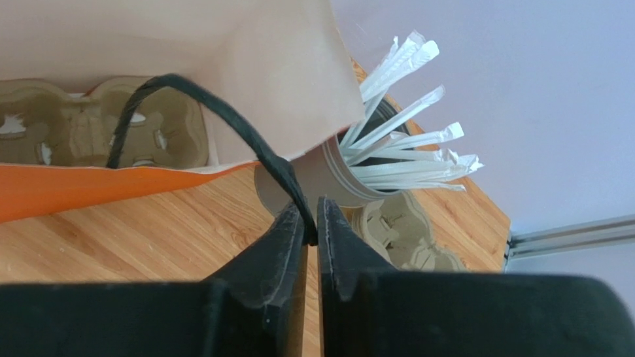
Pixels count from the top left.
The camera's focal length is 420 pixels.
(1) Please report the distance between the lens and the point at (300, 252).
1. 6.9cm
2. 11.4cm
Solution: 2
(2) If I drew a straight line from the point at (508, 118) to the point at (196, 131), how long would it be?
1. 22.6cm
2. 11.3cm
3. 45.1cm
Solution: 3
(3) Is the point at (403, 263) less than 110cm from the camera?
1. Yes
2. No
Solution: 1
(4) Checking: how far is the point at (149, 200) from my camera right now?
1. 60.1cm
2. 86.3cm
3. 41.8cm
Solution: 3
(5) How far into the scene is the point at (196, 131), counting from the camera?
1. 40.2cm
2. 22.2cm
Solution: 1
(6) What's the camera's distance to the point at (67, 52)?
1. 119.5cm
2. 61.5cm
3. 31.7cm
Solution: 3
